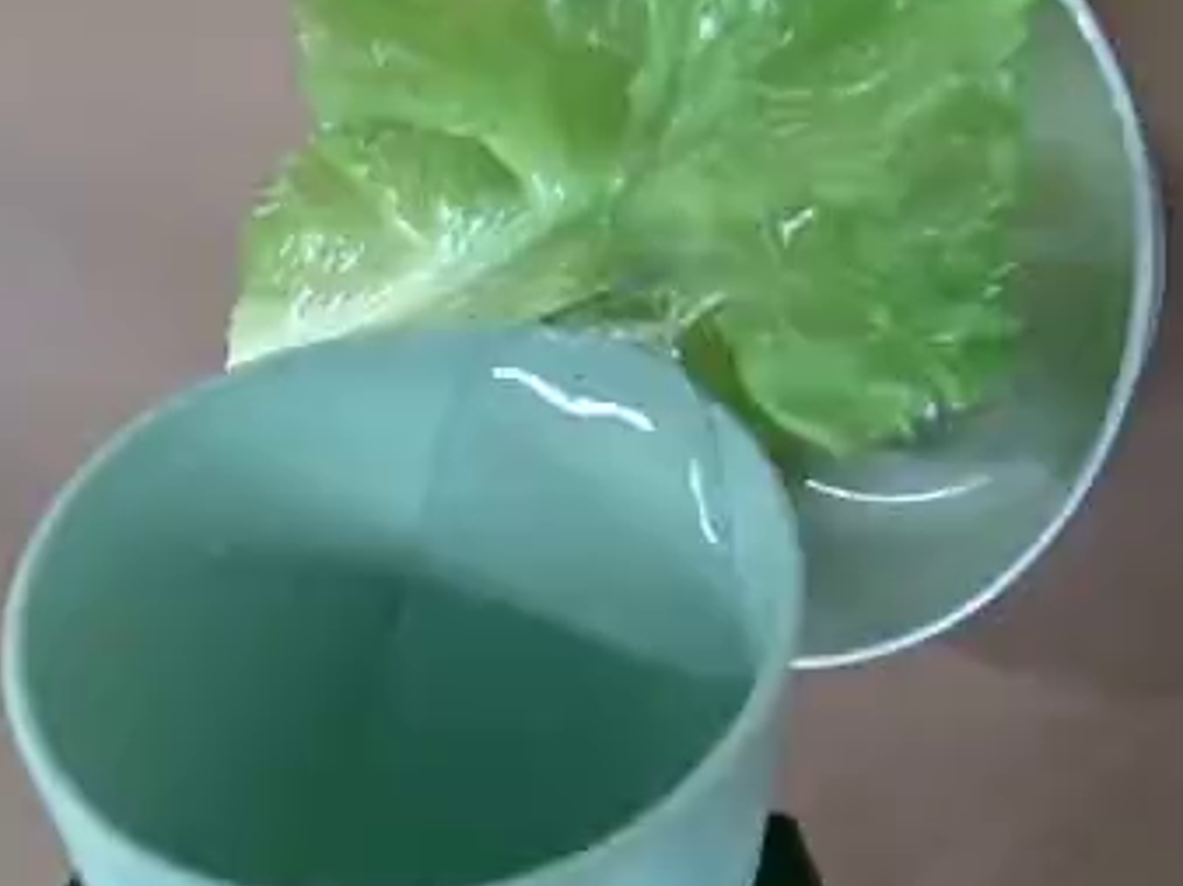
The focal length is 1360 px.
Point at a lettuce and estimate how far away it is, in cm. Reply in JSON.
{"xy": [666, 75], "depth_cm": 19.7}
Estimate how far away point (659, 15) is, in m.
0.196
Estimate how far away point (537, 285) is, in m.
0.217
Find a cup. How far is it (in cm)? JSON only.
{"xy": [404, 635], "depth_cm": 14.7}
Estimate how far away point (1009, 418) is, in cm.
17.9
